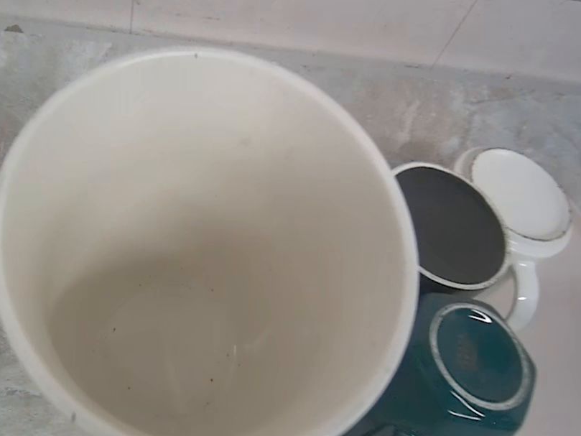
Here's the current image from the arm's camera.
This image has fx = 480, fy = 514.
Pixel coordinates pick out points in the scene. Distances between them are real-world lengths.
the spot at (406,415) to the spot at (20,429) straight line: 0.206 meters
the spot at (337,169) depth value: 0.112 meters
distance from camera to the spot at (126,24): 0.462 meters
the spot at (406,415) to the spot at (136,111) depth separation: 0.125 meters
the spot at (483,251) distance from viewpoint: 0.298 meters
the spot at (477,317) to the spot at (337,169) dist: 0.166 meters
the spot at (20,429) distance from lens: 0.242 meters
